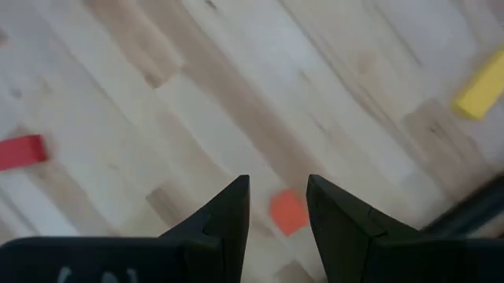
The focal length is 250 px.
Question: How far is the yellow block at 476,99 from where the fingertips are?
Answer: 10.5 inches

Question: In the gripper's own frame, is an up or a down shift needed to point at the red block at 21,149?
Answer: down

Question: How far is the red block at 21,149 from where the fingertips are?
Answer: 12.0 inches

